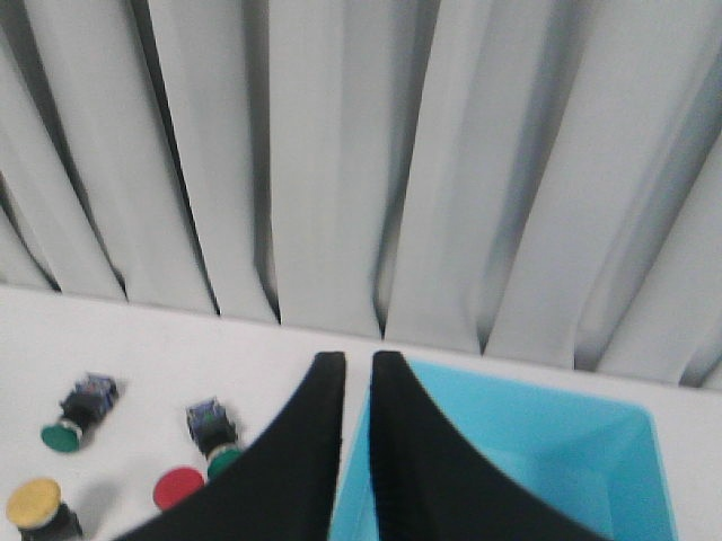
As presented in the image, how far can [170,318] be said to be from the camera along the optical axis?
692 millimetres

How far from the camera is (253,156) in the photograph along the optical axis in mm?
525

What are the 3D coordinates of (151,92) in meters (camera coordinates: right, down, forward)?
(-0.184, -0.148, 0.501)

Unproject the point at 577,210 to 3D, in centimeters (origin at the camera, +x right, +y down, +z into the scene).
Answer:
(18.8, -4.0, 47.7)

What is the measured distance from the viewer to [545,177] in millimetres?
472

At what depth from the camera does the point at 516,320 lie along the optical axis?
1.948ft

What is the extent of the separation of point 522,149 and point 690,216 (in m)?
0.154

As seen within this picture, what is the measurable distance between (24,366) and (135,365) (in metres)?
0.121

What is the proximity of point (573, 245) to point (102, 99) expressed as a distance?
1.440ft

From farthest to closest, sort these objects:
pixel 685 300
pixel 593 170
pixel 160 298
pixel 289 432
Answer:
pixel 160 298
pixel 685 300
pixel 593 170
pixel 289 432

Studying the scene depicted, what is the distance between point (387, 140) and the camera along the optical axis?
479mm

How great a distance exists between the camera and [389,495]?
6.5 cm

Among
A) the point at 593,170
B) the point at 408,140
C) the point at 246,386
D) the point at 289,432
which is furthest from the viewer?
the point at 246,386

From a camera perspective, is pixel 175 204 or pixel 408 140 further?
pixel 175 204

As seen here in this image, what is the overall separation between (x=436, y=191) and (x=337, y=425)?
41.4cm

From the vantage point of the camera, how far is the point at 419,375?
51.3cm

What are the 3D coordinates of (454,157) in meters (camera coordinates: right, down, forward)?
(0.080, -0.083, 0.462)

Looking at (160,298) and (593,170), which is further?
(160,298)

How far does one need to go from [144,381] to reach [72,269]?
0.570 ft

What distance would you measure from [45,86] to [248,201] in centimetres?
21.5

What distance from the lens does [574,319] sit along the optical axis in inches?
22.50

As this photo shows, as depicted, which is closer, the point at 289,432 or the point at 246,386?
the point at 289,432

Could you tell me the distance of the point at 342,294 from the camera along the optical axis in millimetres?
614
